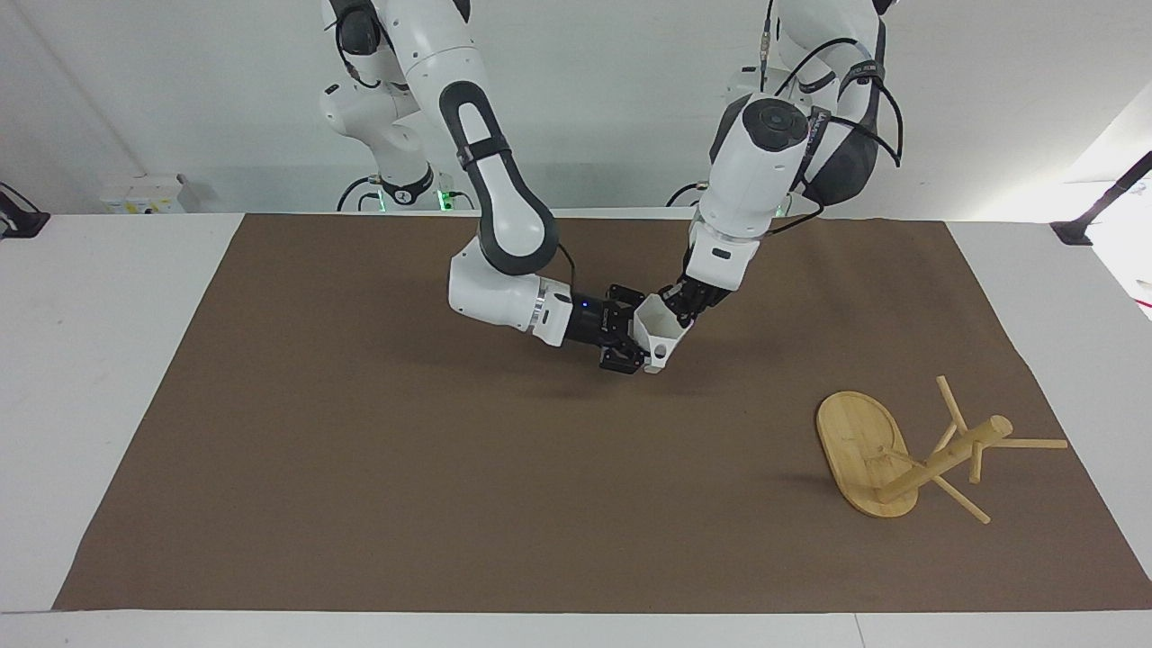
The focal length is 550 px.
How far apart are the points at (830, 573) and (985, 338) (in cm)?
59.5
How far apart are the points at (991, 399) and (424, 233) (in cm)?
115.1
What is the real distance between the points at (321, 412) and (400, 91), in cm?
62.8
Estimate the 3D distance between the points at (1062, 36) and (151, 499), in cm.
244.0
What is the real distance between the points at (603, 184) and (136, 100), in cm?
143.7
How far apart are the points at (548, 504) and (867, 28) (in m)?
0.78
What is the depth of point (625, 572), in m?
0.81
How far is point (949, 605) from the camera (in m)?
0.80
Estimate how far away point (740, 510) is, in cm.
87.1
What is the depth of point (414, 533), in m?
0.84
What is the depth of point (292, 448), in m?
0.92
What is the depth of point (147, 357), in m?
1.01
